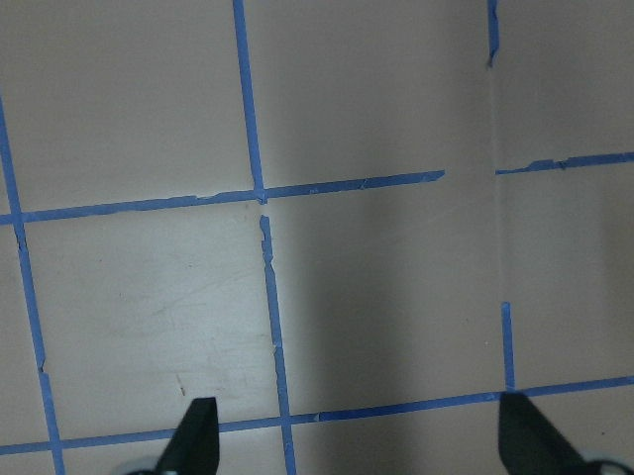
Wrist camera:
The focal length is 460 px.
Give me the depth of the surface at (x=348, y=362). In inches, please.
About 18.9 inches from the camera.
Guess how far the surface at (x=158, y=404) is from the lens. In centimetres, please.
Looks like 47.7 centimetres.
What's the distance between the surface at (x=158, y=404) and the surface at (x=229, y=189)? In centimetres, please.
Estimated: 23.5 centimetres.
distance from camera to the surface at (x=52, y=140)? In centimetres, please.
It's 44.1 centimetres away.
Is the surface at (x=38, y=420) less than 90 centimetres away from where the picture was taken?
yes
